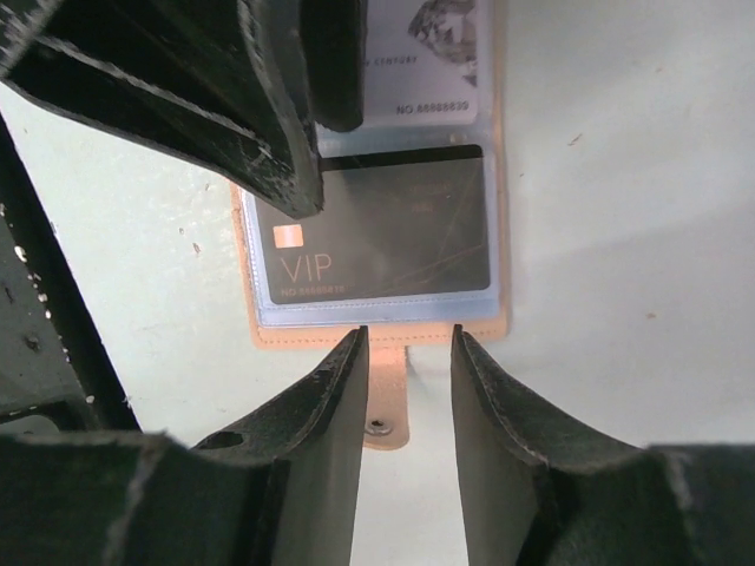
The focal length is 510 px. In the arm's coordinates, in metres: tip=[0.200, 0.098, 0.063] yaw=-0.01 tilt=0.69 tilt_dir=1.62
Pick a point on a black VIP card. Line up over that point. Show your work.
Black VIP card: at (393, 242)
Going straight down, the gripper lands at: (414, 302)
Offset right in the image ≈ -0.008 m
Offset up in the image ≈ 0.024 m
Image right, in the arm's axes = (cos(yaw), sin(yaw)) = (cos(-0.01), sin(-0.01)) = (1.000, -0.010)
Image up, in the arm's axes = (-sin(yaw), cos(yaw)) = (0.010, 1.000)
Move = offset right · image right + offset up · image up = -0.008 · (1.000, -0.010) + 0.024 · (0.010, 1.000) = (-0.008, 0.024) m
Target = tip + move = (0.200, 0.098) + (-0.008, 0.024) = (0.192, 0.122) m
Distance to move = √((-0.008)² + 0.024²) = 0.025 m
Lined up before moving (within 0.02 m)? 0.025 ≥ 0.02, so no
